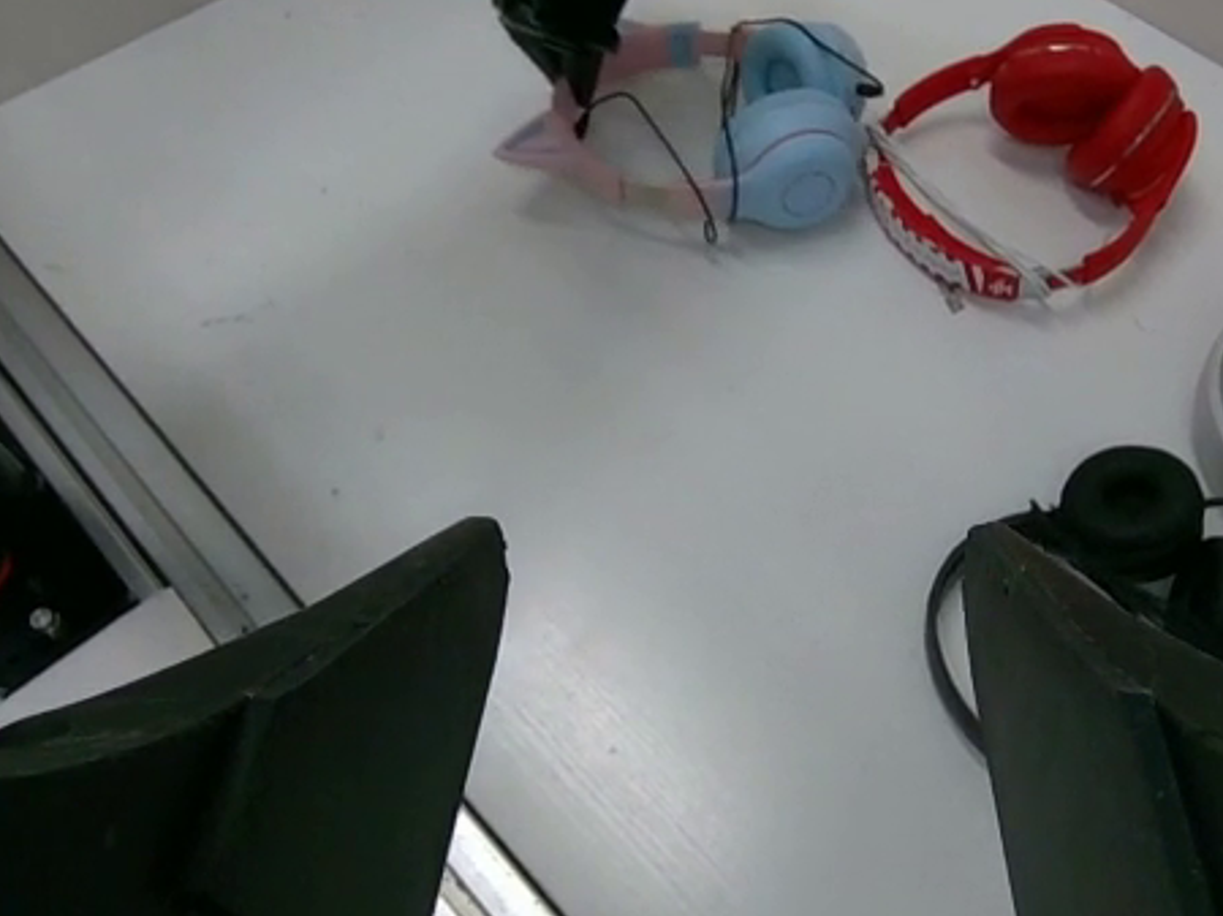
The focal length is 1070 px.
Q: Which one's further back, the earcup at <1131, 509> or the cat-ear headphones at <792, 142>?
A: the cat-ear headphones
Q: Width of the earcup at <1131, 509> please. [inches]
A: approx. 2.6 inches
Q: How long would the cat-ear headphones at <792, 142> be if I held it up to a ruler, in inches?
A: approx. 8.6 inches
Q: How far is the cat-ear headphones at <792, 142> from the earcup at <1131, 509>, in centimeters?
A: approx. 27.6 centimeters
